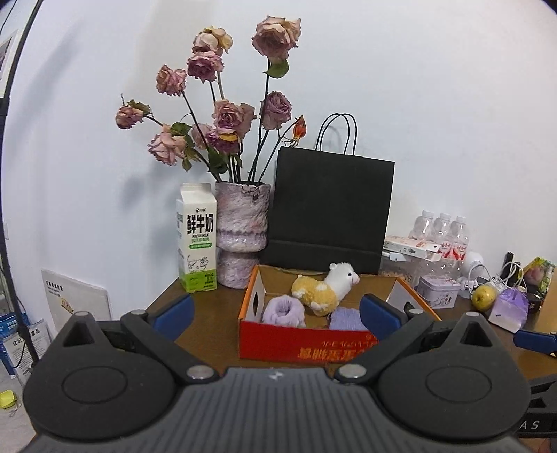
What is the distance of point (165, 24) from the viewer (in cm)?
55.6

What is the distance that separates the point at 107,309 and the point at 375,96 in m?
1.105

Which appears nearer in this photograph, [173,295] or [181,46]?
[173,295]

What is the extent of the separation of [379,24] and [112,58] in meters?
0.840

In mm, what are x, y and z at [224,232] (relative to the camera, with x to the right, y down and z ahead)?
(-115, 2, 553)

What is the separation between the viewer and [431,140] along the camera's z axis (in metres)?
0.595

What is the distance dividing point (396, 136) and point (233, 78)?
1.503 feet

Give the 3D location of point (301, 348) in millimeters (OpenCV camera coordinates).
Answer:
(35, 166, 345)

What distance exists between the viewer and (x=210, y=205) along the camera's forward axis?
526 mm

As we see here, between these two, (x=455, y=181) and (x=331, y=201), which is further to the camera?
(x=455, y=181)

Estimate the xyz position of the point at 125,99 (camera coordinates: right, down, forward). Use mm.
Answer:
(-461, -404, 617)

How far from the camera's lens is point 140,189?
2.219ft

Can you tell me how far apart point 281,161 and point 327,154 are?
0.323 ft

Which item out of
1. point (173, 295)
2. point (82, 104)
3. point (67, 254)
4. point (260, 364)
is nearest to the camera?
point (260, 364)

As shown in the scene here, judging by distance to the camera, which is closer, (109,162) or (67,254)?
(109,162)

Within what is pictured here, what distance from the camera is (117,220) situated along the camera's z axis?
702mm

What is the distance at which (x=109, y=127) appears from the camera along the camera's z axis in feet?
2.094

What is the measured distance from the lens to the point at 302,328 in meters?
0.335

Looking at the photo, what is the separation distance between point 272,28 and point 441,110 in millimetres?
559

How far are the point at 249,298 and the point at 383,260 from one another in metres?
0.336

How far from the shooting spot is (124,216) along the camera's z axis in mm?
698

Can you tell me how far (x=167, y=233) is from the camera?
2.297 feet

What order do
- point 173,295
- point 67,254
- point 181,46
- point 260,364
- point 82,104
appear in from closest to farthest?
point 260,364, point 173,295, point 181,46, point 82,104, point 67,254
